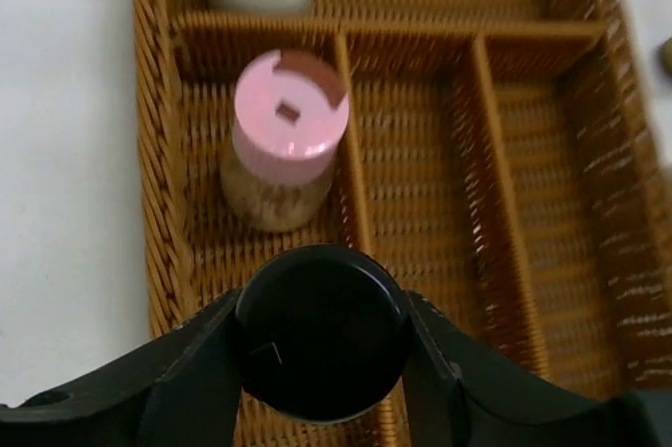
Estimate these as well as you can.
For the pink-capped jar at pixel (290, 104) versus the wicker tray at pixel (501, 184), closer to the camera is the pink-capped jar.
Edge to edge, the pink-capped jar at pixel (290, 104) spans 0.043 meters.
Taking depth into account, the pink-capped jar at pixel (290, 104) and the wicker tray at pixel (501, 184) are 0.136 meters apart.
